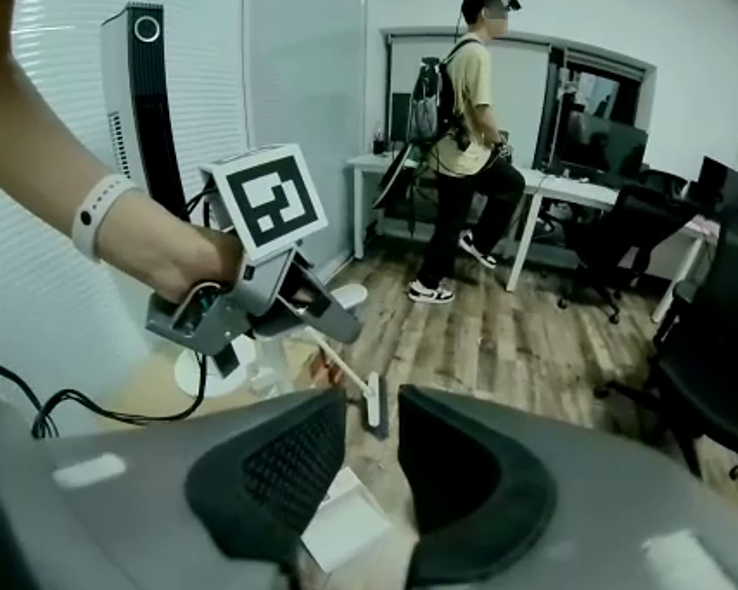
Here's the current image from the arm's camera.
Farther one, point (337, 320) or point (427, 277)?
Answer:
point (427, 277)
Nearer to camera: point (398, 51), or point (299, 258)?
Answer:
point (299, 258)
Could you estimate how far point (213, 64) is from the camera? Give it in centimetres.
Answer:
around 58.0 centimetres
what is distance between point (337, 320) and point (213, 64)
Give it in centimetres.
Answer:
around 96.4 centimetres
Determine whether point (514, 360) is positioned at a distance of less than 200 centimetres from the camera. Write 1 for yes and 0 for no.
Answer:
1
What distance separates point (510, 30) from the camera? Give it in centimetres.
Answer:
around 116.5 centimetres
